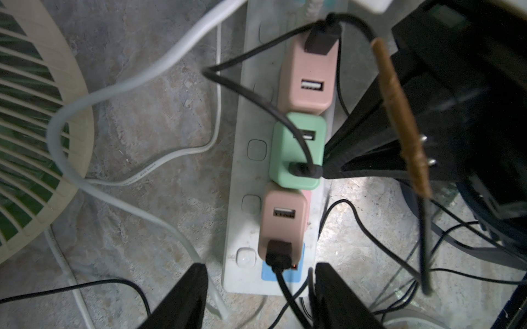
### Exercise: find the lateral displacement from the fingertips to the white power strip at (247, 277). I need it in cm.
1.0 cm left.

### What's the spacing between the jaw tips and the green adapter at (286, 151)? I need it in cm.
6.0 cm.

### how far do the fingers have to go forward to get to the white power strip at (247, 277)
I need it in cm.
3.5 cm.

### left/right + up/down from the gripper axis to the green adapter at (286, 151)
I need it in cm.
1.4 cm right / 4.9 cm up.

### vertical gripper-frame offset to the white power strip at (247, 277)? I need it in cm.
5.7 cm down.

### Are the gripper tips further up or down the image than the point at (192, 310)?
Up.

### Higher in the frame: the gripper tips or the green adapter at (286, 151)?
The green adapter at (286, 151).

